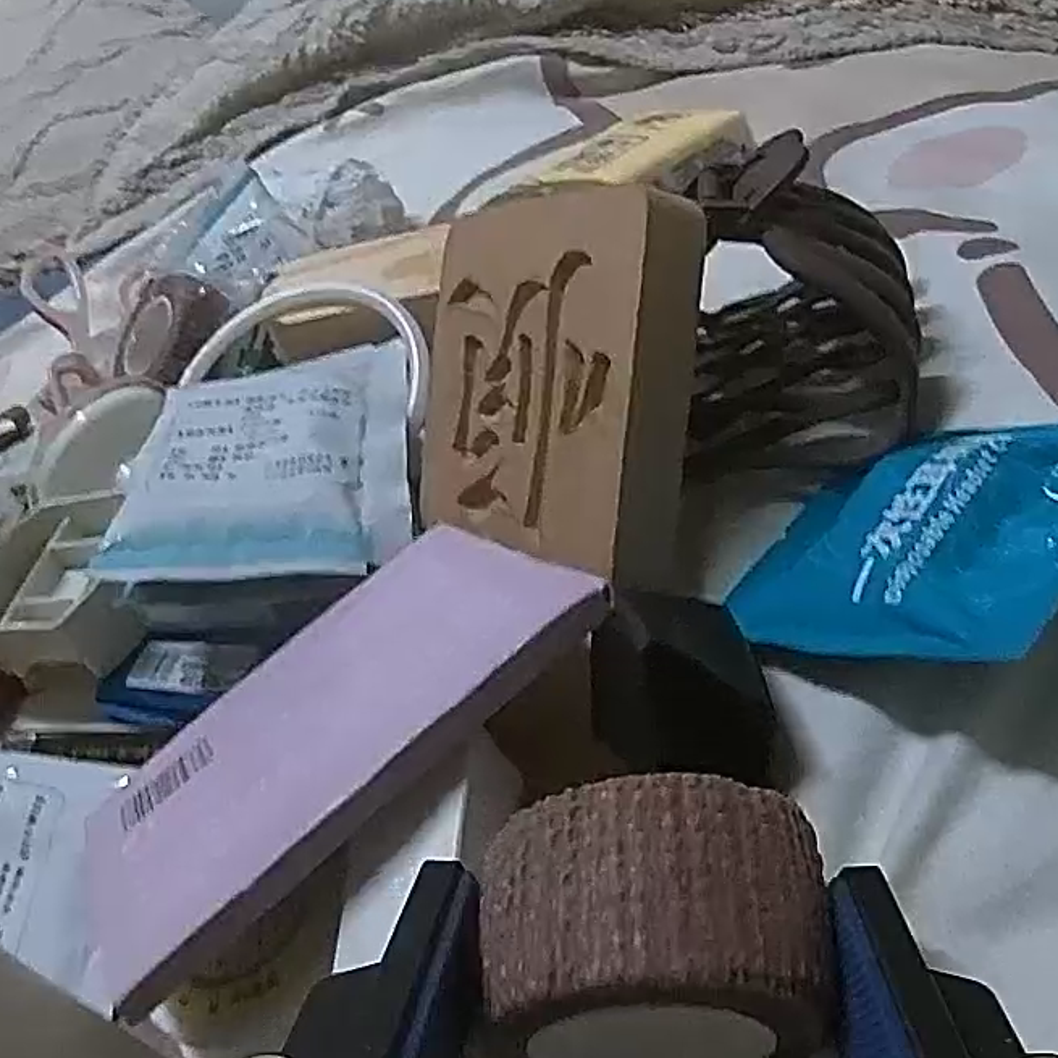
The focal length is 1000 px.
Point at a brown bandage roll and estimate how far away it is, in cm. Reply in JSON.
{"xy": [656, 929], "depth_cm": 9.8}
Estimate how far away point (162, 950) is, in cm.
12.3
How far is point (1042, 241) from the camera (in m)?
0.213
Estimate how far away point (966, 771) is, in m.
0.135
